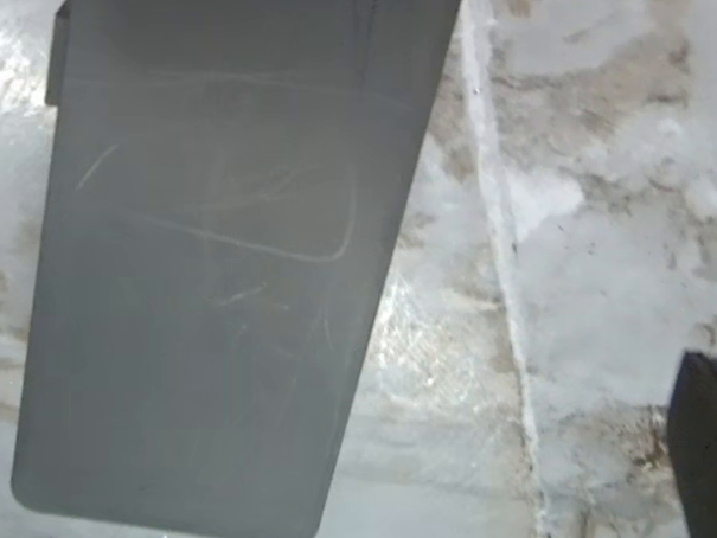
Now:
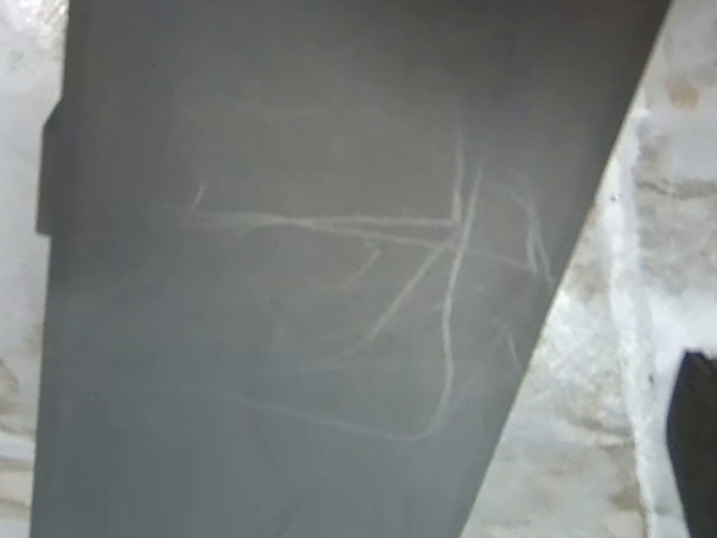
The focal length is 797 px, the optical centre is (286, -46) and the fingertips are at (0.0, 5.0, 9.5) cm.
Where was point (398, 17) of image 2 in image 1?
out of view
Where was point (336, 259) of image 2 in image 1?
[271, 105]
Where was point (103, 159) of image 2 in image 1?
[100, 34]
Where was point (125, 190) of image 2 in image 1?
[116, 59]
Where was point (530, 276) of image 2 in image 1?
[408, 114]
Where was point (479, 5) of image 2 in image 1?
out of view
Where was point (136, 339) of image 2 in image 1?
[121, 183]
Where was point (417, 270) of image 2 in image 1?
[328, 113]
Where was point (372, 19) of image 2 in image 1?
out of view
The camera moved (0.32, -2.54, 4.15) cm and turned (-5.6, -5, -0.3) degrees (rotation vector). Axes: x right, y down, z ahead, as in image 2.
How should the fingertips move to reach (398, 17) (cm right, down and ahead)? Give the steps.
Match in image 1: out of view, so can't triangulate
Depth ≈ 9.1 cm
Right of the camera = (x − centre x) × depth ÷ focal length = (398 − 286) × 9.1 ÷ 797 = 1.3 cm
Down from the camera = (y − centre y) × depth ÷ focal length = (17 − (-46)) × 9.1 ÷ 797 = 0.7 cm
From the fingertips = (right, down, depth) − fingertips = (1.3, 0.7, 9.1) − (0.0, 5.0, 9.5) = (1.3, -4.3, -0.4) cm
Would the fingertips close on that exact spot? no
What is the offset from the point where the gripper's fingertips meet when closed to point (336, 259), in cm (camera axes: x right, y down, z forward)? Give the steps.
Match in image 1: (271, 105)
Lens distortion: small
Corrected for the turn = (271, 105) rotated by (5.6, 5, 0.3) degrees = (340, 26)
Shift in y = 26 − 259 = -233 px
Pixels from centre = 26 − (-46) = 72 px
Depth = (focal length × move down − pixels from centre × move ahead) ÷ shift = (797 × (-2.54) − 72 × 4.15) ÷ (-233) = (-2024.38 − 298.8) ÷ (-233) = -2323.18 ÷ (-233) = 10.0 cm
Right of the camera ≈ 0.6 cm
Down from the camera ≈ 3.6 cm
From the fingertips = (right, down, depth) − fingertips = (0.6, 3.6, 10.0) − (0.0, 5.0, 9.5) = (0.6, -1.4, 0.5) cm
Would the fingertips close on that exact spot? maybe
